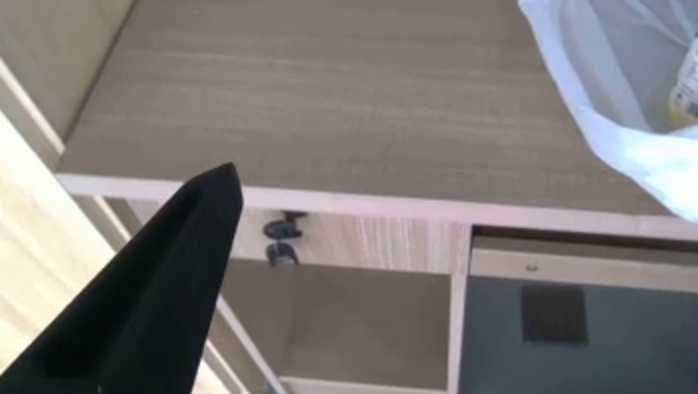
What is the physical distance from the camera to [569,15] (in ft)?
1.804

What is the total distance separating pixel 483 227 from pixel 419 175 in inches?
4.11

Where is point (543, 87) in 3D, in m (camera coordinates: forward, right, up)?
(0.532, 0.157, 0.089)

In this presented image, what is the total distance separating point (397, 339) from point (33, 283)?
52.4 centimetres

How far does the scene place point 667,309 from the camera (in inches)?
44.95

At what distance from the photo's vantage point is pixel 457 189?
18.89 inches

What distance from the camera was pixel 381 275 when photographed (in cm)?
110.3

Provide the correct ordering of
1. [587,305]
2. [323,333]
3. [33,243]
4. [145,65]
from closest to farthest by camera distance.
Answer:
[145,65], [33,243], [323,333], [587,305]

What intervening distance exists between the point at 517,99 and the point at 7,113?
1.213 feet

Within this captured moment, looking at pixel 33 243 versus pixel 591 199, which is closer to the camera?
pixel 591 199

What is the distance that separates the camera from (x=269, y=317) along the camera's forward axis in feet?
3.132

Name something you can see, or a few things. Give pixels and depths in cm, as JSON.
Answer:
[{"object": "bag", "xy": [631, 39], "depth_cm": 54.5}]

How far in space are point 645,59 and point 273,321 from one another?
0.630m

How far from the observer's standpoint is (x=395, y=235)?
55.3 centimetres

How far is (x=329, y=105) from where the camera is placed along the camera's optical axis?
0.538 m

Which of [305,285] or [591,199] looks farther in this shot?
[305,285]

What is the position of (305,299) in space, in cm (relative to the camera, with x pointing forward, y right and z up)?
(109.9, -7.0, -16.7)

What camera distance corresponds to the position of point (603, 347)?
1112mm
